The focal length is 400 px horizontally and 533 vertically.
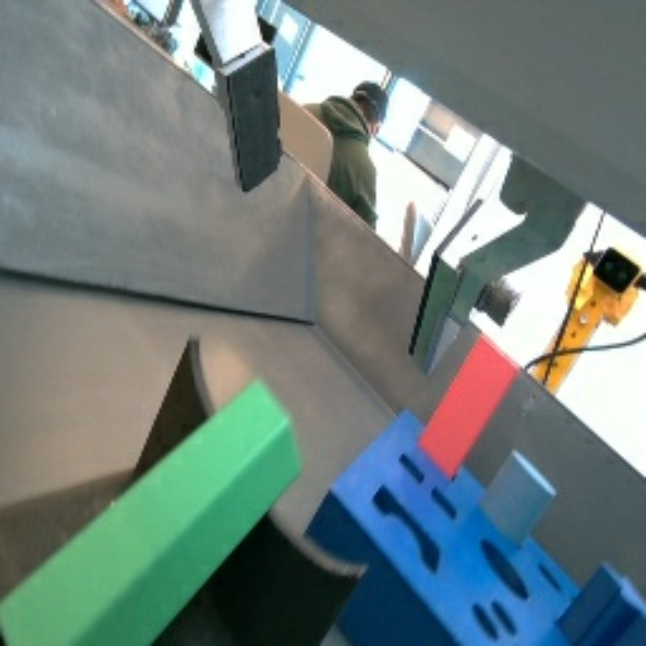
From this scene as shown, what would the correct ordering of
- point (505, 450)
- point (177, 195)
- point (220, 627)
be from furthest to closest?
point (505, 450), point (177, 195), point (220, 627)

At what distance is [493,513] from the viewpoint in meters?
0.359

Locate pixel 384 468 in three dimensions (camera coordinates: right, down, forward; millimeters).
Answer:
(54, 84, 305)

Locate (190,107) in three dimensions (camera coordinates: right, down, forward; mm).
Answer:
(-144, -187, 452)

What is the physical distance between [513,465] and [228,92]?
0.343 meters

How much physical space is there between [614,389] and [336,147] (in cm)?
163.4

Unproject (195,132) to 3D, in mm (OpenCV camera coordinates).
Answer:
(-139, -166, 454)

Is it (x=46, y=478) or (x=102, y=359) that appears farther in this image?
(x=102, y=359)

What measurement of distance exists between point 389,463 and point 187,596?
20.8cm

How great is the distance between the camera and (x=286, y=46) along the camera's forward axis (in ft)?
15.121

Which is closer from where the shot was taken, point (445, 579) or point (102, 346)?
point (445, 579)

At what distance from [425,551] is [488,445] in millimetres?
299

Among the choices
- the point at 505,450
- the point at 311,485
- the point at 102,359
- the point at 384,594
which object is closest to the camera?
the point at 384,594

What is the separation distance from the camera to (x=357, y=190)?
1747mm

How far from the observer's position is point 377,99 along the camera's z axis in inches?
72.87

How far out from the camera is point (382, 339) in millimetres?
607

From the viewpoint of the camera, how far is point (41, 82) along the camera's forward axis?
30.7 centimetres

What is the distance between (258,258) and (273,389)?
6.85 inches

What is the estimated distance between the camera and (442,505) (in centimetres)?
33.7

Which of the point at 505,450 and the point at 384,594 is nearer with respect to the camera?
the point at 384,594

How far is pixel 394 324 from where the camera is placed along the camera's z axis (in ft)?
1.980

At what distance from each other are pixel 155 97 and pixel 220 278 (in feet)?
0.518

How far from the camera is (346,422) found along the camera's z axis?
0.457 m
